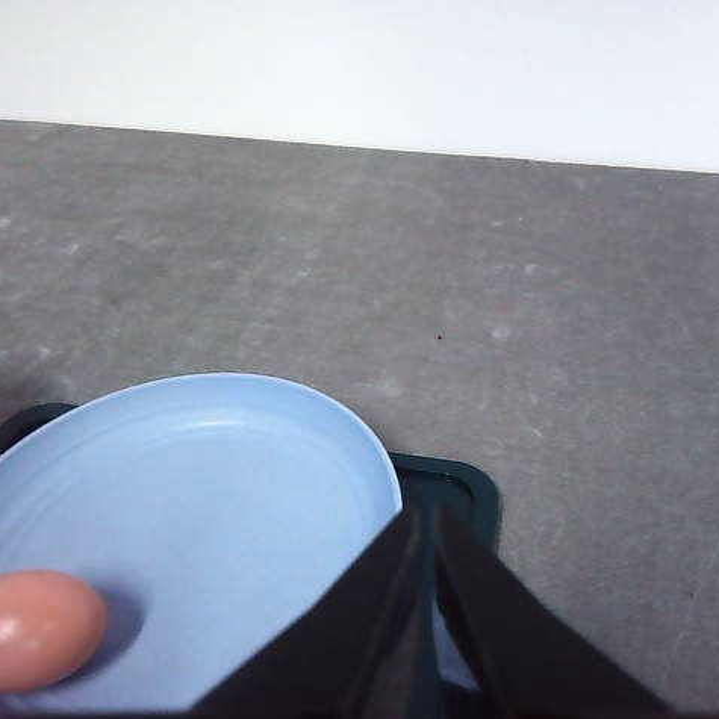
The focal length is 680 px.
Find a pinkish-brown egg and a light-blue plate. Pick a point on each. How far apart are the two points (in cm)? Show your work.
Pinkish-brown egg: pixel (18, 631), depth ≈ 24.7 cm
Light-blue plate: pixel (209, 498), depth ≈ 33.4 cm
Difference in the image plane ≈ 5.2 cm
Depth difference = 33.4 - 24.7 = 8.7 cm
Total distance = sqrt(difference in the image plane^2 + depth difference^2) = sqrt(5.2^2 + 8.7^2) = 10.1 cm
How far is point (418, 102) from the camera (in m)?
0.65
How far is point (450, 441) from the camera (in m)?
0.38
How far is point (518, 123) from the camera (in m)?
0.65
